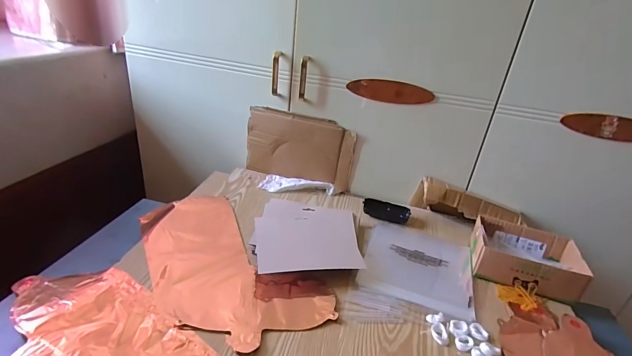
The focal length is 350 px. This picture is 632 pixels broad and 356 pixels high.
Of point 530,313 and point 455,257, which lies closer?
point 530,313

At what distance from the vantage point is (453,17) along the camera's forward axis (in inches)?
27.80

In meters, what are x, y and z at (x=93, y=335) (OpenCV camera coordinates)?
(-0.307, 0.216, 0.478)

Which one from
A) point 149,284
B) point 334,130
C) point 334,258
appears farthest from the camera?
point 334,130

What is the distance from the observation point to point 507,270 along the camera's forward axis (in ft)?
2.13

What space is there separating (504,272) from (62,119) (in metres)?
1.18

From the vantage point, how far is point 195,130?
115.8cm

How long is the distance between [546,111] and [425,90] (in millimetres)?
262

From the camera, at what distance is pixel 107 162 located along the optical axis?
3.888 ft

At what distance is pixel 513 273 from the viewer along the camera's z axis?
2.128ft

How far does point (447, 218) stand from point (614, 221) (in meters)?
0.44

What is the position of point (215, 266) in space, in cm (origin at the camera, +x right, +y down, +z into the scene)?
(-18.1, 15.9, 62.7)

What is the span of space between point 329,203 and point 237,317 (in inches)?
15.48

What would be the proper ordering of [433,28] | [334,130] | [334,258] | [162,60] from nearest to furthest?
[334,258], [433,28], [334,130], [162,60]

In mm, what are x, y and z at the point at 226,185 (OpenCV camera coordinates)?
(-227, 18, 879)

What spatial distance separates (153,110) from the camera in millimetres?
1052

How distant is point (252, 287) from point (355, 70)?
52.6cm

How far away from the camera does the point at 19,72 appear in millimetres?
824

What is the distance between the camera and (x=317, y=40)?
0.79 metres

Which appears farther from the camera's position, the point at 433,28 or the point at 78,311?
the point at 433,28

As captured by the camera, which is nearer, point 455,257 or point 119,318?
point 119,318

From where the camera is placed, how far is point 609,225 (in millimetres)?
887

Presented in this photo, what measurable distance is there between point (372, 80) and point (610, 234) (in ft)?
2.40
